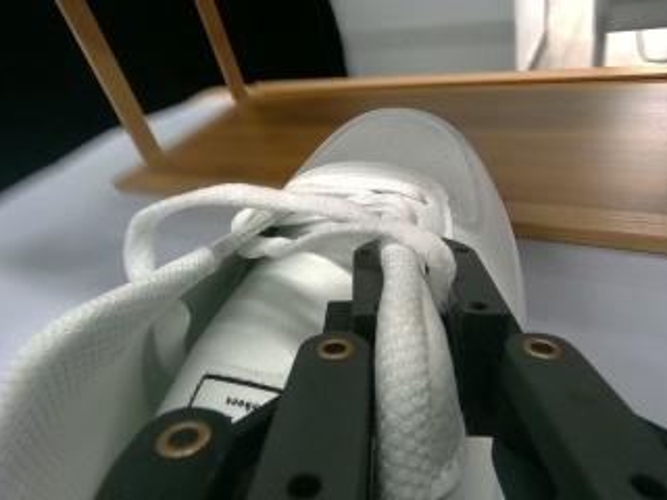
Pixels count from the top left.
camera to the small white label at (x=234, y=398) distance pls
(A) 22.6 cm (B) 2.1 cm (C) 4.7 cm (D) 10.3 cm
D
Estimate depth: the white shoe at (x=390, y=176).
(A) 1.8 cm (B) 3.8 cm (C) 17.2 cm (D) 8.1 cm
C
Please give distance of the spot at (x=242, y=307) from the white shoe at (x=390, y=176).
(A) 7.7 cm (B) 1.7 cm (C) 0.8 cm (D) 3.7 cm
A
Is it the case that the spot at (x=242, y=307) lies farther from the camera than the spot at (x=499, y=23)?
(A) Yes (B) No
B
How far is the spot at (x=409, y=380) from where the picture was taken?
(A) 3.7 cm (B) 6.9 cm (C) 1.1 cm (D) 2.0 cm
B
